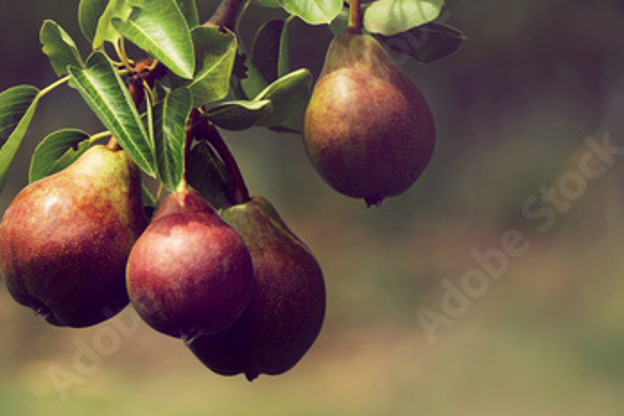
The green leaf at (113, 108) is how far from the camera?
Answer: 715 mm.
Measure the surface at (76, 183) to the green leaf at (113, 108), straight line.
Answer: 58 mm.
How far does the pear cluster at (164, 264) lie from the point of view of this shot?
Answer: 717 mm.
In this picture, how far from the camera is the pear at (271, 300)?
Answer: 752 mm.
